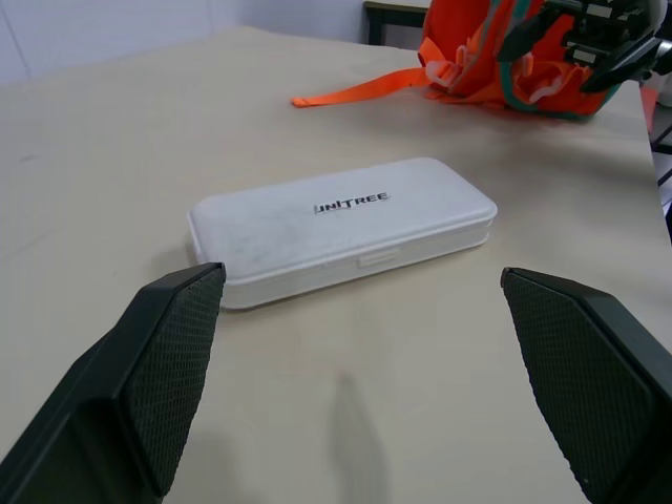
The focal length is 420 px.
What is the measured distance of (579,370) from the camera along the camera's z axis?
0.07m

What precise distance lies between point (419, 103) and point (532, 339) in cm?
44.0

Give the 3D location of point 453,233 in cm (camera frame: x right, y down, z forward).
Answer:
(6.5, -1.1, 23.0)

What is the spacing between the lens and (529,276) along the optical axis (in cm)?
9.1

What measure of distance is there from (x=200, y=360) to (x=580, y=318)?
7.3 centimetres

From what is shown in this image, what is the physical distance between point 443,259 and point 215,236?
0.428 feet

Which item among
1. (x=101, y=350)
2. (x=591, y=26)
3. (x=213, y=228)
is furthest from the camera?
(x=591, y=26)

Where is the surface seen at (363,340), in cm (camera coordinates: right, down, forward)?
(1.3, 4.1, 19.5)

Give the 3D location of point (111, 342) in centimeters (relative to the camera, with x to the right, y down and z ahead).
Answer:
(-3.5, 1.4, 6.4)

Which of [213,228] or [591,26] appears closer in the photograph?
[213,228]

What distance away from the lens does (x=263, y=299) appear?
0.663 ft

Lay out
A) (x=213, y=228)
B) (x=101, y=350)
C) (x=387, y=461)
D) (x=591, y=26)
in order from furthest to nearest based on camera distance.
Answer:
(x=591, y=26), (x=213, y=228), (x=387, y=461), (x=101, y=350)

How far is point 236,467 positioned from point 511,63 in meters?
0.42

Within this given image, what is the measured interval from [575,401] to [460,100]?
1.513ft

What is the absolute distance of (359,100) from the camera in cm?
48.2

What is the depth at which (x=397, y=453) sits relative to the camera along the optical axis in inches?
6.03

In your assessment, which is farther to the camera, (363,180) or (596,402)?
(363,180)

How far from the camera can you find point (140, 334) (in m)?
0.07

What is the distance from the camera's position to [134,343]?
6.3cm

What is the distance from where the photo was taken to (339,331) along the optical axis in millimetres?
199

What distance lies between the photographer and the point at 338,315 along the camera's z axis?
0.21 m

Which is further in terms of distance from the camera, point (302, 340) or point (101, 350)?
point (302, 340)
